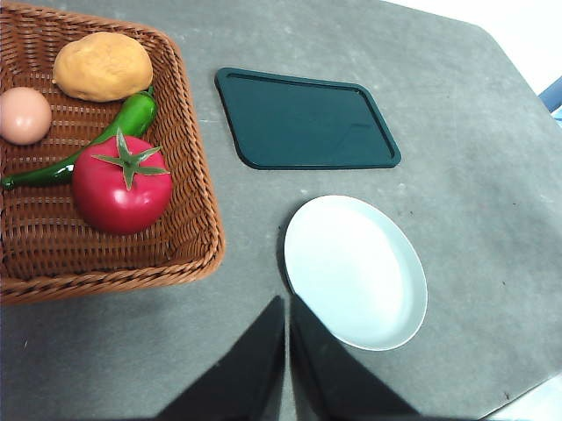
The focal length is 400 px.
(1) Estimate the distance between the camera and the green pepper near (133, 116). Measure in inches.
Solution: Close to 16 inches.
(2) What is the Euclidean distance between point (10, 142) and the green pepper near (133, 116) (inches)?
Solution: My estimate is 4 inches.
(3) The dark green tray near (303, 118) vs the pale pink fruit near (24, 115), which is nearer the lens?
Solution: Closer: the pale pink fruit
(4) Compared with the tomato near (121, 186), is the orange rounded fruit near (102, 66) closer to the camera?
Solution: No
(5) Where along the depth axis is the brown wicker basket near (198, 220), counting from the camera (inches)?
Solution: About 14 inches.
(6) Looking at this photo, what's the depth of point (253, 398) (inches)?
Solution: About 3 inches from the camera.
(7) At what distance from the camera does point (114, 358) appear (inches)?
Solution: Its depth is about 13 inches.
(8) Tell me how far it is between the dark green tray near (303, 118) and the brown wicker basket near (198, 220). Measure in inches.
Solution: 11 inches
